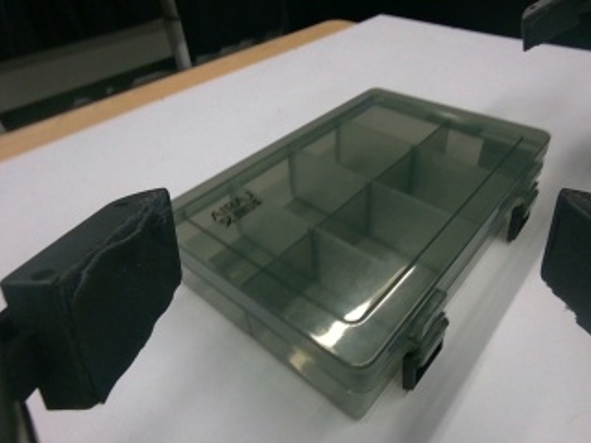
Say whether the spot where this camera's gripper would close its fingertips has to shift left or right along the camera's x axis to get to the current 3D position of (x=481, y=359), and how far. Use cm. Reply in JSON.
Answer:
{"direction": "right", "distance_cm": 6.4}

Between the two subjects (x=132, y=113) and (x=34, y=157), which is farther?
(x=132, y=113)

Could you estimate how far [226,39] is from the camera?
1911mm

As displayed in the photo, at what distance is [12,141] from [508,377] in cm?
46.7

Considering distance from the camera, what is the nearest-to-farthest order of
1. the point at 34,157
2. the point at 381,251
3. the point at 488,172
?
the point at 488,172 → the point at 381,251 → the point at 34,157

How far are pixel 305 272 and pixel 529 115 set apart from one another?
311 millimetres

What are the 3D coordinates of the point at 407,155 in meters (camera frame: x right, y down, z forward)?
(0.069, -0.040, 0.242)

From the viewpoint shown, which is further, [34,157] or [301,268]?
[34,157]

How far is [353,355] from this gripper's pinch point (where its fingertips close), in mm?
45

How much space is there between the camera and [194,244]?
184 mm

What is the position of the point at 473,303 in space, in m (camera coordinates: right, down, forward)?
(0.093, 0.043, 0.200)

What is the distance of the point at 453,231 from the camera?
17.4cm

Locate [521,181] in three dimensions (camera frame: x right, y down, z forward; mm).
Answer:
(122, -22, 205)

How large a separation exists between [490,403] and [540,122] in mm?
281

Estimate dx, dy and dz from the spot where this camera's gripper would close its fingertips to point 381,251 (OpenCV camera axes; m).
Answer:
(0.029, 0.011, 0.120)

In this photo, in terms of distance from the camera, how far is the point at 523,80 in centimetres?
42.0

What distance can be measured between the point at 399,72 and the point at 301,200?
26.8 cm

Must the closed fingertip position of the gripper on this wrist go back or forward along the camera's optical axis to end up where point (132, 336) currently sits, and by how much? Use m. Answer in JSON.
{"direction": "back", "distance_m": 0.035}

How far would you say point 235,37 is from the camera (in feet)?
6.34

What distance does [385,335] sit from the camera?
0.452 ft

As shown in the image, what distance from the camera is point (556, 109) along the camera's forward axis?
1.182 ft

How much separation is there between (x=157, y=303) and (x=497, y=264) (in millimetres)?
197

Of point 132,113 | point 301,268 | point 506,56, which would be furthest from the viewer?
point 506,56

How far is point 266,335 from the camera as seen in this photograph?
0.18 m

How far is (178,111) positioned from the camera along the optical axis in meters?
0.40

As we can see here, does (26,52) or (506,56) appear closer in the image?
(506,56)

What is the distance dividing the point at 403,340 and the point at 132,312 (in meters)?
0.10
